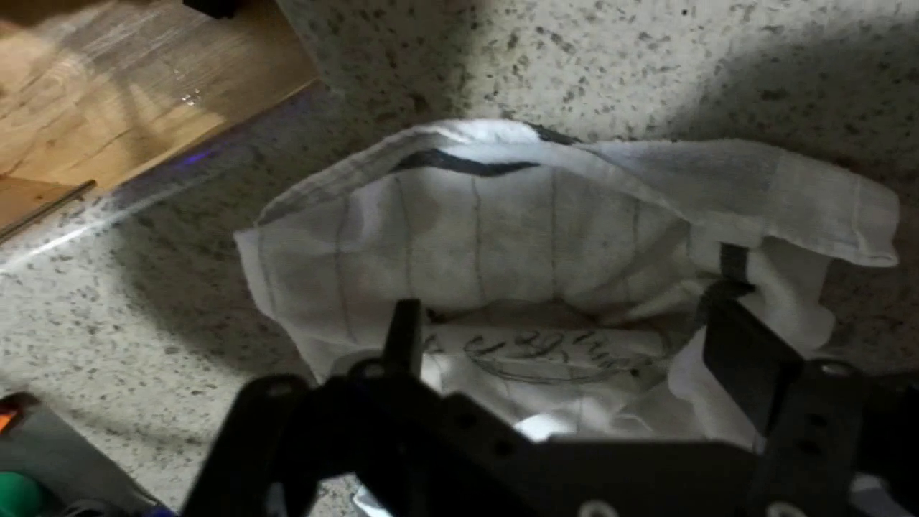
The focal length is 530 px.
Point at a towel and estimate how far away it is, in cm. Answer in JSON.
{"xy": [566, 245], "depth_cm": 25.3}
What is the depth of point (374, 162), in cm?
25.2
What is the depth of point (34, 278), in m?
0.33
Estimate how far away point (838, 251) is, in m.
0.20
